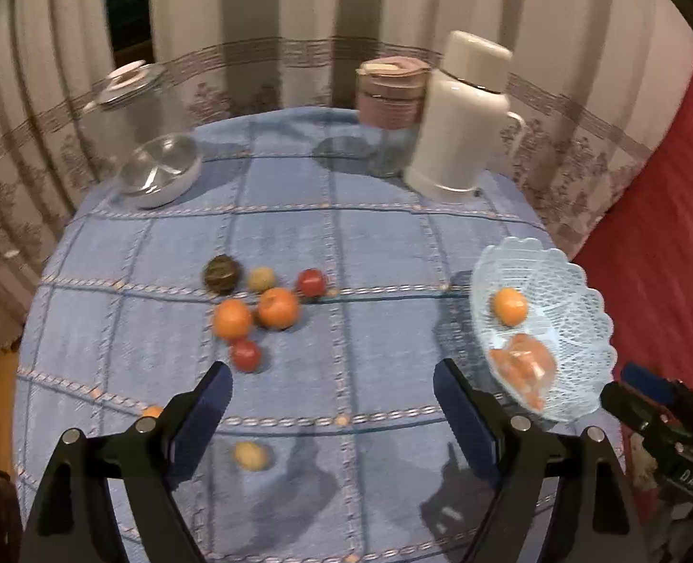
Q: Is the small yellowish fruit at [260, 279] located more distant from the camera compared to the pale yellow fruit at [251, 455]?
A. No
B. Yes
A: B.
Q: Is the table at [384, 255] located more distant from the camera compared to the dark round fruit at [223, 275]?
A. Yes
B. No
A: A.
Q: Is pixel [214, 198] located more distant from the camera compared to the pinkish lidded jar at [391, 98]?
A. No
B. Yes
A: B.
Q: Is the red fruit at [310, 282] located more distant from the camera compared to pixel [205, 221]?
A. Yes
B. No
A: B.
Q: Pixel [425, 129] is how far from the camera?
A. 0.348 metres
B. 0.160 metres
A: A.
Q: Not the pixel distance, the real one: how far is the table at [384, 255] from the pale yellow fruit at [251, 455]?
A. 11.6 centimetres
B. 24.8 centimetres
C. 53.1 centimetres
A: B.
